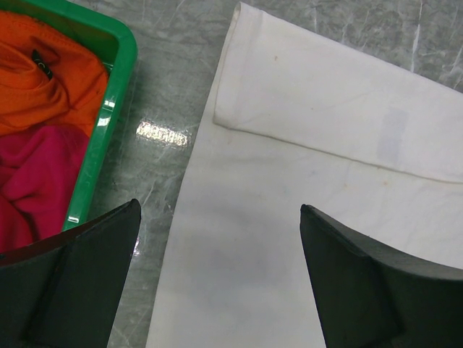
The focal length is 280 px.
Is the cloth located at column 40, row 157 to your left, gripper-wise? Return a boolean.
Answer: True
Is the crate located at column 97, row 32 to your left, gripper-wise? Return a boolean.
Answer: True
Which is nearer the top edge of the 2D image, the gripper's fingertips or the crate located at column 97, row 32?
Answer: The crate located at column 97, row 32
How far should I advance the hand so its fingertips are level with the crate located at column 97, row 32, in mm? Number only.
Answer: 124
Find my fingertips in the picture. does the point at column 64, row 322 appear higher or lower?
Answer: Lower
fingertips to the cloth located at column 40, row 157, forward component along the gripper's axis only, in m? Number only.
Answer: 0.059
